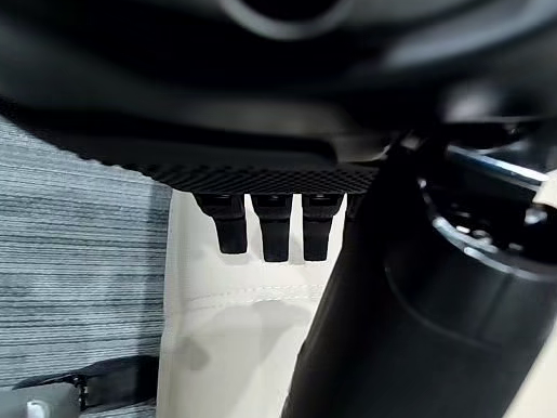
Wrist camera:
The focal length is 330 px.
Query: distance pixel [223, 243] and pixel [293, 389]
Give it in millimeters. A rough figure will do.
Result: 70
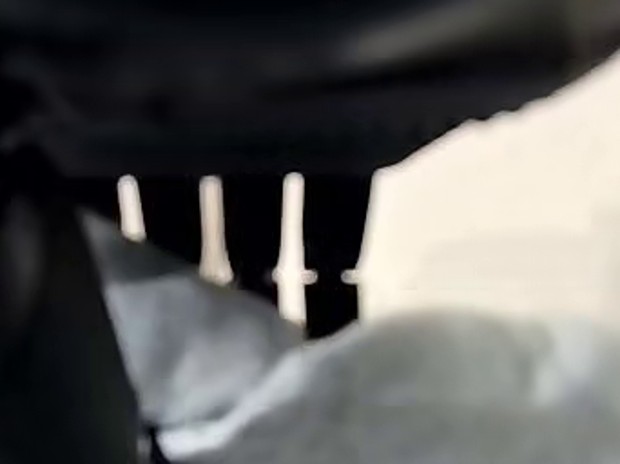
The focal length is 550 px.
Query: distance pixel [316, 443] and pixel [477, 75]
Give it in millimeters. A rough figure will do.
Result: 84
